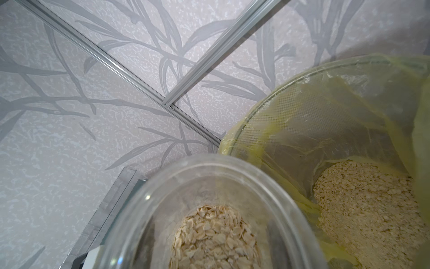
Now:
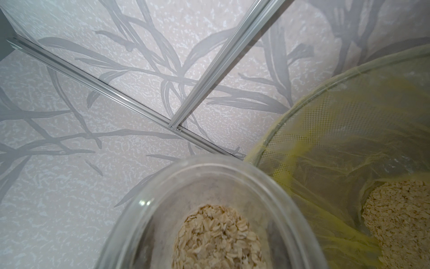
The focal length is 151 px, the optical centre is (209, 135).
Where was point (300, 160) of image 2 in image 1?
[271, 138]
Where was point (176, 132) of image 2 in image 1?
[169, 110]
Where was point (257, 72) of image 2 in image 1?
[249, 63]
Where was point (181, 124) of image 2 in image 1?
[175, 103]
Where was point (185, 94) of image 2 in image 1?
[182, 74]
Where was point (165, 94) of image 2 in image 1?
[163, 71]
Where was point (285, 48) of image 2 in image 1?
[274, 45]
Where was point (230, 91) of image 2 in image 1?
[223, 77]
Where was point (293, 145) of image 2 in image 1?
[268, 124]
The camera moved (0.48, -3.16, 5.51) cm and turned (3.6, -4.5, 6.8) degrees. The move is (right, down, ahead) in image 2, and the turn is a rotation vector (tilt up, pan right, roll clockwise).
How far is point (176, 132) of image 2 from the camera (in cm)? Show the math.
Match in image 1: (169, 110)
Lens distortion: small
With the camera's turn undone = (169, 110) rotated by (-3.6, 4.5, -6.8) degrees = (180, 124)
Shift in y = 124 - 132 = -8 px, too small to triangulate
Depth by eye ≈ 66.0 cm
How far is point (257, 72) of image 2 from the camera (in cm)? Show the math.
Match in image 1: (249, 63)
Lens distortion: small, but non-square pixels can throw off triangulation
Depth by eye ≈ 36.1 cm
